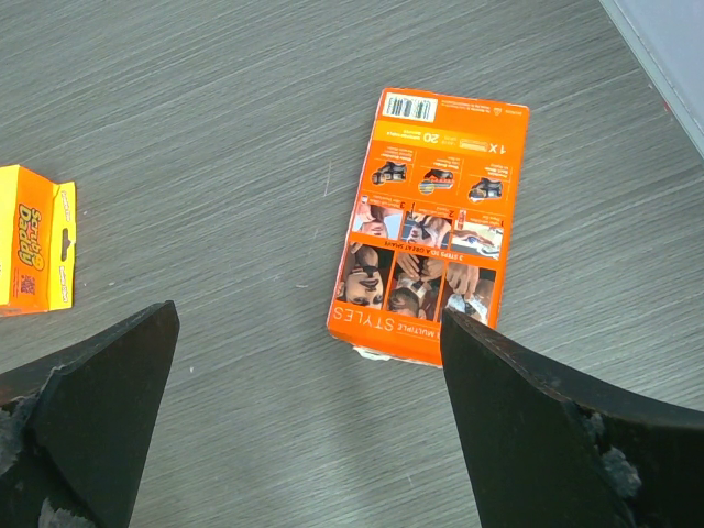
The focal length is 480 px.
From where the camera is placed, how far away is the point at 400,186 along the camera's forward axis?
31.9 centimetres

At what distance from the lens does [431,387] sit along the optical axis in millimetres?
312

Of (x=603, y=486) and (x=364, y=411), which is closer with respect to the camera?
(x=603, y=486)

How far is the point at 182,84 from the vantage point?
14.86 inches

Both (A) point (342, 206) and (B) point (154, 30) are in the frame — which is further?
(B) point (154, 30)

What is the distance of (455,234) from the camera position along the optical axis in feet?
1.015

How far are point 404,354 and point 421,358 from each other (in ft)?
0.036

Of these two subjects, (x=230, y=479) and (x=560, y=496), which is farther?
(x=230, y=479)

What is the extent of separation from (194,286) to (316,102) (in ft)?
0.550

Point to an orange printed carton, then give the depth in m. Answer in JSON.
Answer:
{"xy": [429, 219], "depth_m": 0.313}

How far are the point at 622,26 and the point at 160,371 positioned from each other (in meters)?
0.401

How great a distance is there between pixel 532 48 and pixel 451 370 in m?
0.313

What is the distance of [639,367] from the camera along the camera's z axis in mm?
308

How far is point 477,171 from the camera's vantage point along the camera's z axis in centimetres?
31.8

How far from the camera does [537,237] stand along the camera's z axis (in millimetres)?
331

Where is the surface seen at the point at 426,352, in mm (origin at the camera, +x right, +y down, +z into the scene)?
(45, 54, 295)

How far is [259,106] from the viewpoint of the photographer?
368mm

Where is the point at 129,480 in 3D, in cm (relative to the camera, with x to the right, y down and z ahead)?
(-5.5, 5.3, 11.2)
